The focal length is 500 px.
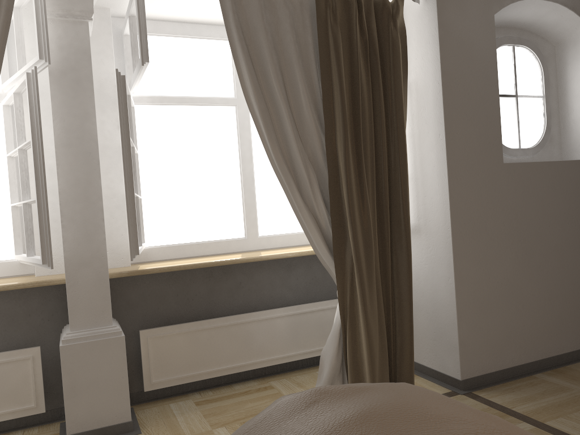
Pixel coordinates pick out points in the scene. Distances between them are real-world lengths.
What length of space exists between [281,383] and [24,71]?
223 cm

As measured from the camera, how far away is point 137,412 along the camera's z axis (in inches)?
110

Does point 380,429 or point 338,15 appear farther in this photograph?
point 338,15

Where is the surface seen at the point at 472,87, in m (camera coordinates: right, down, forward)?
(1.02, -0.73, 2.82)

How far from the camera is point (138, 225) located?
8.96 feet

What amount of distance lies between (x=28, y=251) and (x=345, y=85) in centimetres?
182

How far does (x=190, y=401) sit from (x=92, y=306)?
0.84 metres

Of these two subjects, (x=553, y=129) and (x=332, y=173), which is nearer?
(x=332, y=173)

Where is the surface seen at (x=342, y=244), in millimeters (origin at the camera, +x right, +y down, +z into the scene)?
(275, 143, 2607)

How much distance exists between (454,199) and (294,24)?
1269mm

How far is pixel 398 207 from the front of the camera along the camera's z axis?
272 centimetres

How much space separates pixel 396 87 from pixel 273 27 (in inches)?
28.7

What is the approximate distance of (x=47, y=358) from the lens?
2761 mm

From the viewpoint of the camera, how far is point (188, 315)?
3.07m

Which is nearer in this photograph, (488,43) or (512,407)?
(512,407)

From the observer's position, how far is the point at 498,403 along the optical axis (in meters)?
2.57

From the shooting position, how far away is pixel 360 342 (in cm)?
260

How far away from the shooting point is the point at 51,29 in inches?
96.5

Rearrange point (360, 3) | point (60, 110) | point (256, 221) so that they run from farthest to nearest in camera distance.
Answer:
point (256, 221) → point (360, 3) → point (60, 110)

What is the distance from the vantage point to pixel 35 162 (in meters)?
2.26

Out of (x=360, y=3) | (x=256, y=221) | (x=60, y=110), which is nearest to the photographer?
(x=60, y=110)

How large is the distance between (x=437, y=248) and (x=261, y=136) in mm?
1197

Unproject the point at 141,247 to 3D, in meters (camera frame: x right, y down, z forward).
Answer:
(-0.79, 0.16, 2.68)
